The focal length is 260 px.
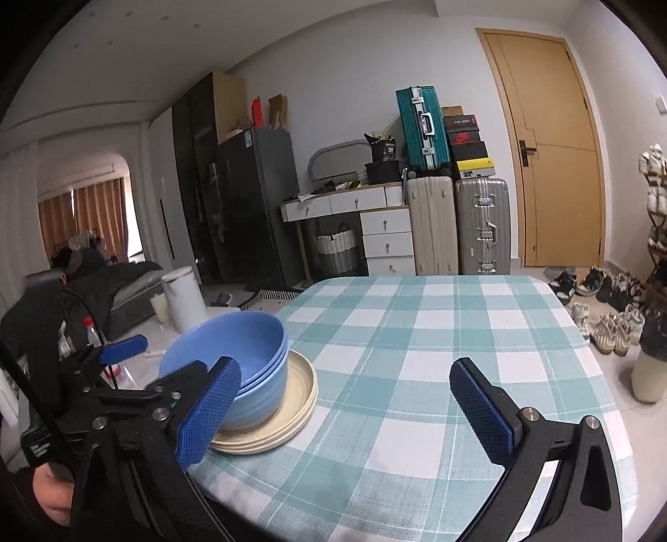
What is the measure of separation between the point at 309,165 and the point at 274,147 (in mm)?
376

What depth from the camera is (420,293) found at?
2.032ft

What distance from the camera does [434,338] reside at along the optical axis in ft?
1.42

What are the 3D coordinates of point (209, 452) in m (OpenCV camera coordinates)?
(-0.176, 0.213, 0.248)

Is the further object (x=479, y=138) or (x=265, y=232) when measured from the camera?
(x=265, y=232)

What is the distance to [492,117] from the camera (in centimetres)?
143.7

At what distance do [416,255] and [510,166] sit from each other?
112.7 centimetres

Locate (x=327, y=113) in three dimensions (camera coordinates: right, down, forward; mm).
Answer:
(-161, -1576, 1912)

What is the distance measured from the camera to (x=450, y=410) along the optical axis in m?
0.28

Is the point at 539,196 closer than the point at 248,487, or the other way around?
the point at 248,487

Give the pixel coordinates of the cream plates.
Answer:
[292,413]

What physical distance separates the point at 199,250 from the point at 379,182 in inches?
84.05

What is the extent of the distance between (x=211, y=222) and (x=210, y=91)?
1.43m

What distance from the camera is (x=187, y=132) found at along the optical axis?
6.563 feet

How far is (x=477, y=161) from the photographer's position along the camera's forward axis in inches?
53.83

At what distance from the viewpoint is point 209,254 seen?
2.53 metres

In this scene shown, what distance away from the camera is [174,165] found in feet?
7.26

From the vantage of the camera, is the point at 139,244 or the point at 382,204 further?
the point at 139,244
